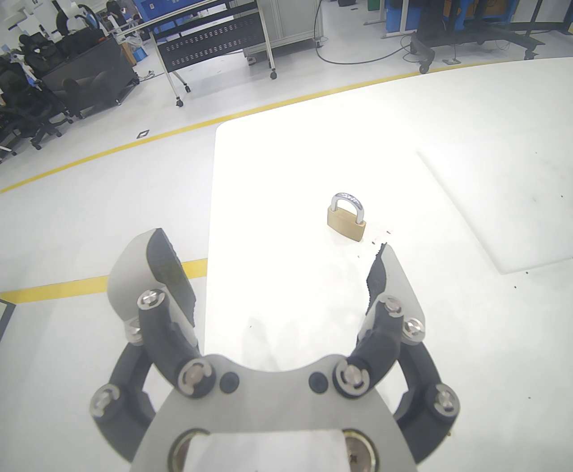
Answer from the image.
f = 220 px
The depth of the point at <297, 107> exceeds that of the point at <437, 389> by 36.0 cm.
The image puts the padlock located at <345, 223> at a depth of 23.9 cm.
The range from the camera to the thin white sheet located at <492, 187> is 25.0 cm.
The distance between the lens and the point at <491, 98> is 34.1 cm.
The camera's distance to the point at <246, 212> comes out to 30.4 cm.
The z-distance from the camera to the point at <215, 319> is 23.2 cm.
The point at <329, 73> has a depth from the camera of 201.9 cm.
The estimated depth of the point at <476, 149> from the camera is 28.6 cm.
